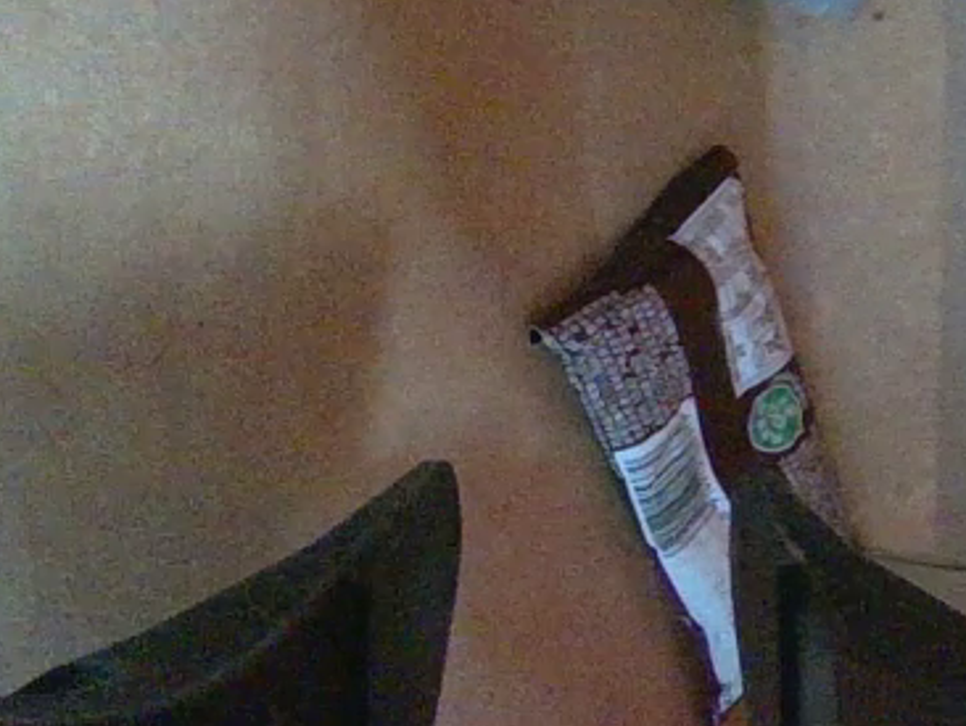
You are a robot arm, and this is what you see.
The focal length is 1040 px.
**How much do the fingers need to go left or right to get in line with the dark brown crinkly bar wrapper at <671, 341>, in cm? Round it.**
1 centimeter right

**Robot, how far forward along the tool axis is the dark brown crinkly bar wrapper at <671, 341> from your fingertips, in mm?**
~52 millimeters

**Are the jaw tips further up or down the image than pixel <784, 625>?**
up

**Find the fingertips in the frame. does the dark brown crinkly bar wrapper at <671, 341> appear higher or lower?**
higher

